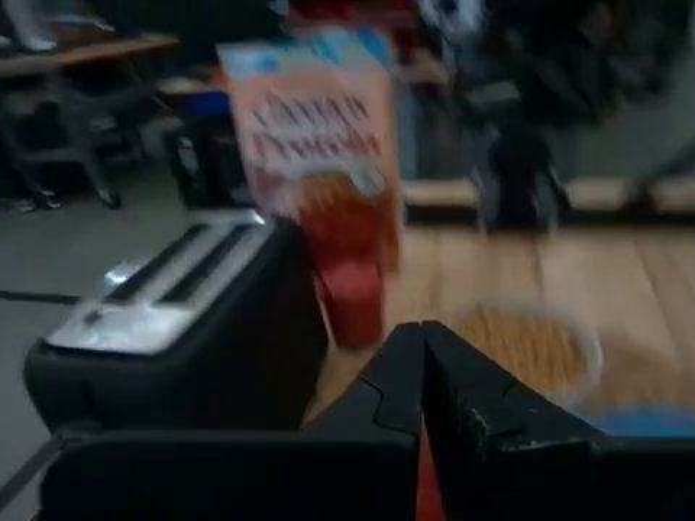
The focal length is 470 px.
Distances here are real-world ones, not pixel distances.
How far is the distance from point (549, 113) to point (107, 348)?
1.335ft

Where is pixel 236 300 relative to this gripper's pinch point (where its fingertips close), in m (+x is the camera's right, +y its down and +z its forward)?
(-0.099, 0.009, 0.242)

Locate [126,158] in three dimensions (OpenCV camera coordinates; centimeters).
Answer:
(-192.6, -89.5, 426.9)

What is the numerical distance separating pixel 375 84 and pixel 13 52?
412.5 centimetres

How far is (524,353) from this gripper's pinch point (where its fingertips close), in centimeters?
32.5

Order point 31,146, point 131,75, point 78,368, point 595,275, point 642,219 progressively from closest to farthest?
1. point 78,368
2. point 595,275
3. point 642,219
4. point 31,146
5. point 131,75

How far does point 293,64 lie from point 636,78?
1.260ft

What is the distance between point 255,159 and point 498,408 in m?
0.632

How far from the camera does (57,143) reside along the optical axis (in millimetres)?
3802

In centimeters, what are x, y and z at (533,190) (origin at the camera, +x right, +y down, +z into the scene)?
(29.1, -11.0, 71.2)

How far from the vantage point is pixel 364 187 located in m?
0.640

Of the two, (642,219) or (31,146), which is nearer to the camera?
(642,219)

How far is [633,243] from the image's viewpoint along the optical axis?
670mm

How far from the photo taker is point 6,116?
3495mm

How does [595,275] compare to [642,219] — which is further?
[642,219]

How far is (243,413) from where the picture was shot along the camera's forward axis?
13.53 inches

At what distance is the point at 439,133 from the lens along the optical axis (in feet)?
11.839

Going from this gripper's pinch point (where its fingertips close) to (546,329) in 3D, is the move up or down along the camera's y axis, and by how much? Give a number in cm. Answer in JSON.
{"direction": "down", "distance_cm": 4.4}

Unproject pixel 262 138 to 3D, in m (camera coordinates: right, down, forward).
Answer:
(-0.112, -0.164, 0.641)

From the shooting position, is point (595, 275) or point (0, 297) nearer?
point (595, 275)

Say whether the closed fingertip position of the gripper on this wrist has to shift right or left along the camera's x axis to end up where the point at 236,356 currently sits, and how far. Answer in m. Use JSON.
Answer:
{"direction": "left", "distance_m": 0.096}

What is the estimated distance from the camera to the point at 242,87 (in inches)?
24.16

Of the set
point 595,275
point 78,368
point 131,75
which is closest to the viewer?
point 78,368

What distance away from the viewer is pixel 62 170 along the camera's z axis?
12.784 ft

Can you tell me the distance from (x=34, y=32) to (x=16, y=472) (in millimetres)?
3677

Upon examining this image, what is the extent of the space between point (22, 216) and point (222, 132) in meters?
1.714

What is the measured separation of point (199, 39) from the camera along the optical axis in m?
4.300
